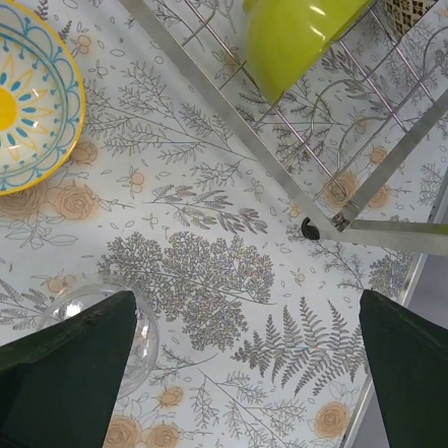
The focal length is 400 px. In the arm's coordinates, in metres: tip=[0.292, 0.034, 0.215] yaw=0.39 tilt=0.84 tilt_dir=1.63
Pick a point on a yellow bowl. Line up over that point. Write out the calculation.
Yellow bowl: at (290, 33)
Going straight down, the gripper lands at: (171, 250)
Error right in the picture ~ 0.056 m
Error up in the picture ~ 0.138 m
Picture right, in the arm's axes = (cos(yaw), sin(yaw)) = (cos(0.39), sin(0.39)) = (0.925, 0.380)
Picture up, in the arm's axes = (-sin(yaw), cos(yaw)) = (-0.380, 0.925)
Move = error right * picture right + error up * picture up = 0.056 * (0.925, 0.380) + 0.138 * (-0.380, 0.925) = (-0.001, 0.149) m
Goal = tip + move = (0.292, 0.034) + (-0.001, 0.149) = (0.291, 0.183) m
Length of the move = sqrt((-0.001)**2 + 0.149**2) = 0.149 m
Lined up already (within 0.02 m)? 0.149 >= 0.02, so no
